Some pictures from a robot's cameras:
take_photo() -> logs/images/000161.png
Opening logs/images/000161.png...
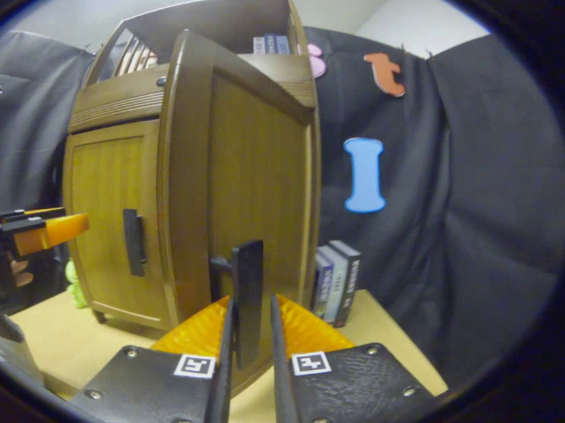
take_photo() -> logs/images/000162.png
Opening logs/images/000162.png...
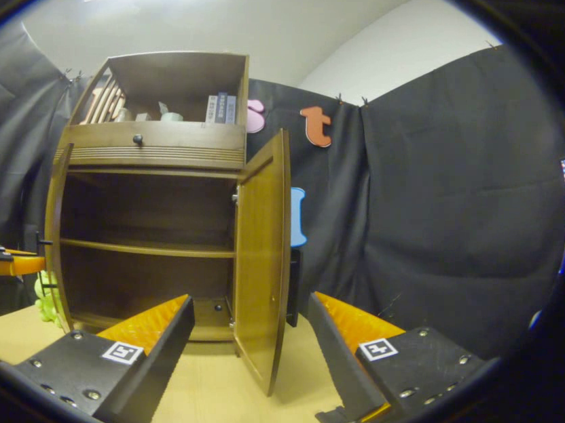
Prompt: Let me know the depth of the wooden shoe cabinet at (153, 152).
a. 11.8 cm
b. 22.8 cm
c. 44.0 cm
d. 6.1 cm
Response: c.

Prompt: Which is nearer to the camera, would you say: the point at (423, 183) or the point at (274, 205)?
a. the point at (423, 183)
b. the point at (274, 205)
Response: b.

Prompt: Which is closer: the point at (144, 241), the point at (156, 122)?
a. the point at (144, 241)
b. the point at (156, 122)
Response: b.

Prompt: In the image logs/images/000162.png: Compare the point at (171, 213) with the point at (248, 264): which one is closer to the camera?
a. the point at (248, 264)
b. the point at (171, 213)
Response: a.

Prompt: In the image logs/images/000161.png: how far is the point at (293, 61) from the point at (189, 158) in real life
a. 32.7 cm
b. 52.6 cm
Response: a.

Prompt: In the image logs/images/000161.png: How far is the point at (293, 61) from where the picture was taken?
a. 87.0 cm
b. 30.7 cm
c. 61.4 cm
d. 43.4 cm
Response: b.

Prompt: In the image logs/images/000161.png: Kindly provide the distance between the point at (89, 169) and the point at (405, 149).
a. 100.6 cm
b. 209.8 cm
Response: a.

